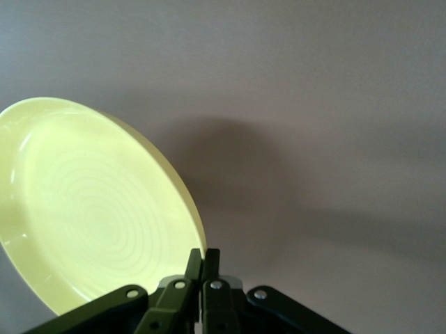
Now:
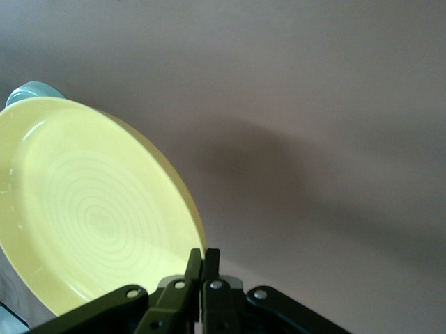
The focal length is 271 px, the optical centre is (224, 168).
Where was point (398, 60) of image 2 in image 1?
[135, 70]
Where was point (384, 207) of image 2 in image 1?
hidden
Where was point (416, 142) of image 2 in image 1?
[170, 132]
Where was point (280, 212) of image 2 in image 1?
hidden
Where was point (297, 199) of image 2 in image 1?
hidden
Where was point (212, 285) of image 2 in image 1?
on the gripper
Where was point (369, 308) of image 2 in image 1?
hidden
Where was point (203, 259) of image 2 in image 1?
on the gripper
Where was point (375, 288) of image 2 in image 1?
hidden
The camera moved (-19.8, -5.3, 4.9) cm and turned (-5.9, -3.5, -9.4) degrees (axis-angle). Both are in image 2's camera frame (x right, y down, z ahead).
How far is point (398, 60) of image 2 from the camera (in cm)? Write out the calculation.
Match in image 1: (135, 70)
Lens distortion: small
Without the rotation = (135, 70) rotated by (5.9, 3.5, 9.4) degrees = (169, 27)
Disparity in x = 169 - 398 = -229 px
Pixels from centre = 169 - 224 = -55 px
Depth = (focal length * move right - pixels from centre * move ahead) / disparity = (271 * (-19.8) - (-55) * 4.9) / (-229) = (-5365.8 - (-269.5)) / (-229) = -5096.3 / (-229) = 22.3 cm
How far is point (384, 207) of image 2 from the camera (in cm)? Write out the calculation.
Match in image 1: hidden, so can't triangulate
Estimated depth ~ 26.3 cm
